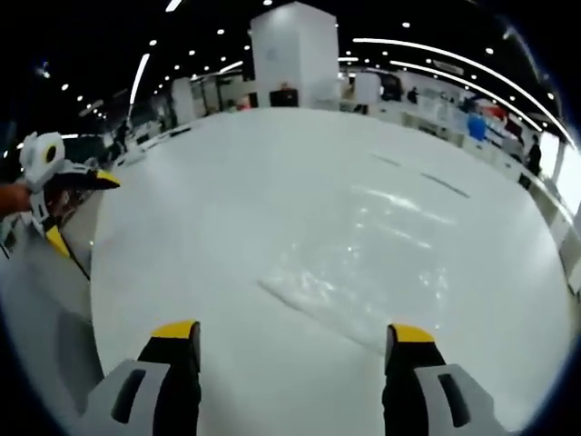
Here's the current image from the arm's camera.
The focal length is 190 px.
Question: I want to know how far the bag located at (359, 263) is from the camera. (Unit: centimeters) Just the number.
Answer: 17.6

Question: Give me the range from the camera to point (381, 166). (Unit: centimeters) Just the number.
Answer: 34.3

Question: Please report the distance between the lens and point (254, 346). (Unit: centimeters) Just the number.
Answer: 12.4

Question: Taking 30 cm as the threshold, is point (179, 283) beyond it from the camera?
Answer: No.

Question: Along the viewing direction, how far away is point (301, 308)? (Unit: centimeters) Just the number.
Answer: 14.7

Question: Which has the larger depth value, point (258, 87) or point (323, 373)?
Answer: point (258, 87)

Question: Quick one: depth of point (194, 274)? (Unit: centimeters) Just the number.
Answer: 17.6

